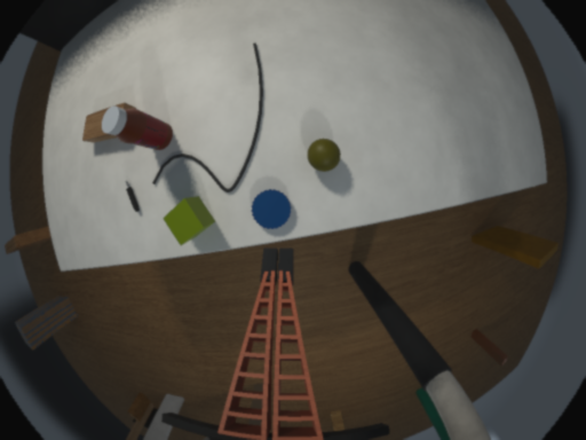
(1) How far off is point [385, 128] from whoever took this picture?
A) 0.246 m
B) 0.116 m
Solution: A) 0.246 m
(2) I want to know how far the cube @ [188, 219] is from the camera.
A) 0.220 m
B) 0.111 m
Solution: A) 0.220 m
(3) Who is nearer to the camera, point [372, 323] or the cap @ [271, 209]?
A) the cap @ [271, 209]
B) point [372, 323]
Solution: A) the cap @ [271, 209]
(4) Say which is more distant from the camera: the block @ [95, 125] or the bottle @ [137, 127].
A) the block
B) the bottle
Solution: A) the block
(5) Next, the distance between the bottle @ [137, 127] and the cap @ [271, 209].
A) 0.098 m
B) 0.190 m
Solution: B) 0.190 m
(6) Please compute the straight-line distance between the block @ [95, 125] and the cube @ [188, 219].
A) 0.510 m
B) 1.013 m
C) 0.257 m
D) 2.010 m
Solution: C) 0.257 m
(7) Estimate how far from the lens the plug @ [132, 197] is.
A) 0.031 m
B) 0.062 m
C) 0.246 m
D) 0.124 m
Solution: C) 0.246 m
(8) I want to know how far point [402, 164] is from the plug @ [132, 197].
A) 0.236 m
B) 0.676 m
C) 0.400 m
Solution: C) 0.400 m
